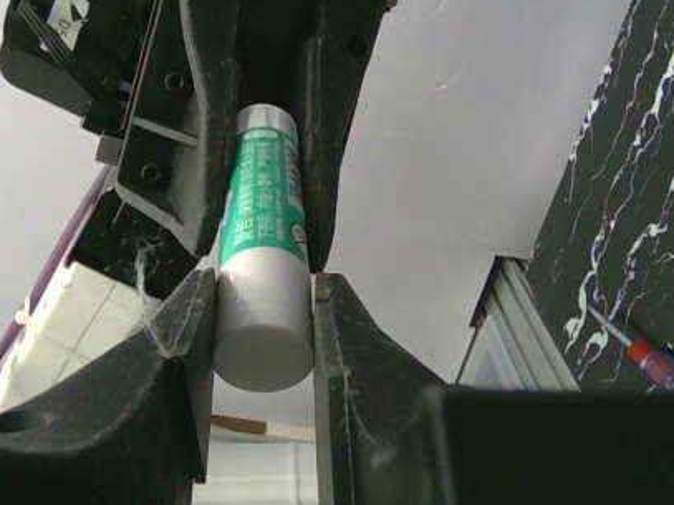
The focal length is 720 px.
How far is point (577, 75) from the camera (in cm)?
66.5
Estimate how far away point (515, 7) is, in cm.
65.2
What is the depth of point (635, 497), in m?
0.03
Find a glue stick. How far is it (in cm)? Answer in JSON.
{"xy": [265, 285], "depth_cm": 13.7}
